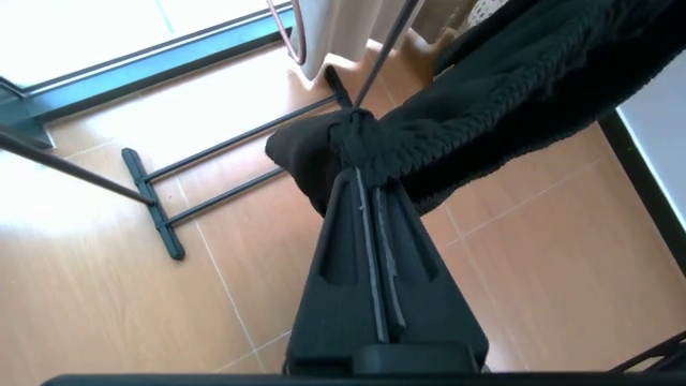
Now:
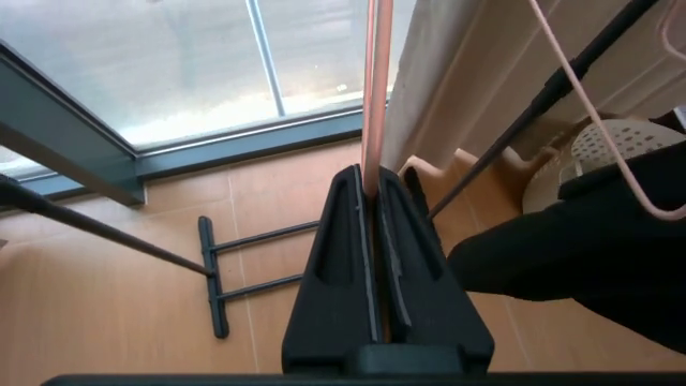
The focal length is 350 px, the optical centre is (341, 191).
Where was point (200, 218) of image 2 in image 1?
[124, 150]
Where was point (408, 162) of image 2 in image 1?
[326, 61]
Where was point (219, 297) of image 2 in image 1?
[166, 223]
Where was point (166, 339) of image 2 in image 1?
[122, 273]
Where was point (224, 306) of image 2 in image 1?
[173, 230]
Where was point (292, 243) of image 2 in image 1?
[228, 158]
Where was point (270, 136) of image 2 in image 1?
[179, 52]
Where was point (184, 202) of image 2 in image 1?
[100, 137]
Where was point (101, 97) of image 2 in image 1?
out of view
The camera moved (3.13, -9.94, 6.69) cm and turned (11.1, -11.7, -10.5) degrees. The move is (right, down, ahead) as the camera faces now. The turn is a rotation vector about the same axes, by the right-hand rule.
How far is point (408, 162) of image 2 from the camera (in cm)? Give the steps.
Same point in image 1: (326, 61)
Lens distortion: small
With the camera's turn undone = (326, 61) rotated by (-11.1, 11.7, 10.5) degrees = (414, 138)
Shift in y = 138 - 162 = -24 px
Pixels from centre = 138 - 191 = -53 px
Depth = (focal length * move down - pixels from centre * move ahead) / shift = (350 * (-9.94) - (-53) * 6.69) / (-24) = (-3479 - (-354.57)) / (-24) = -3124.43 / (-24) = 130.2 cm
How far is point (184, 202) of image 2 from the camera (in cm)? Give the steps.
Same point in image 1: (100, 137)
Lens distortion: small
With the camera's turn undone = (100, 137) rotated by (-11.1, 11.7, 10.5) degrees = (203, 175)
Shift in y = 175 - 202 = -27 px
Pixels from centre = 175 - 191 = -16 px
Depth = (focal length * move down - pixels from centre * move ahead) / shift = (350 * (-9.94) - (-16) * 6.69) / (-27) = (-3479 - (-107.04)) / (-27) = -3371.96 / (-27) = 124.9 cm
